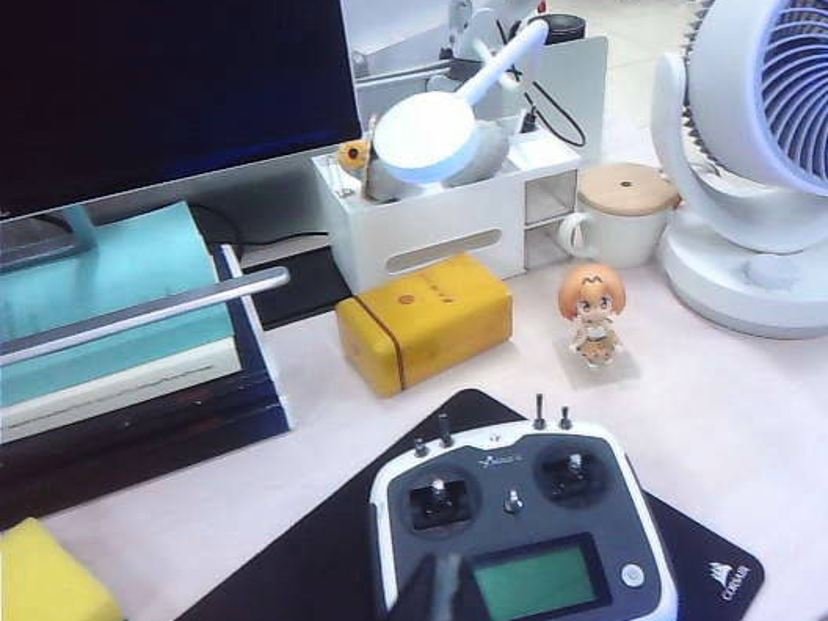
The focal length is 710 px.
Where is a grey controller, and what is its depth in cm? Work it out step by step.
Position in the image: (524, 530)
Edge pixels: (372, 542), (652, 520)
Apparent size = √((652 - 372)² + (542 - 520)²) = 281 px
Real size ≈ 17.3 cm
Depth = focal length · real size / apparent size = 710 · 17.3 / 281 = 43.7 cm
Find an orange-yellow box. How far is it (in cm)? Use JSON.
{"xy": [424, 319], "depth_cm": 59.6}
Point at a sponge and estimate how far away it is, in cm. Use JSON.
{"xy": [49, 595], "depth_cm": 42.9}
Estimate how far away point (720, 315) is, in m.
0.67
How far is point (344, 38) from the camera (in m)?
0.55
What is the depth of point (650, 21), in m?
4.00
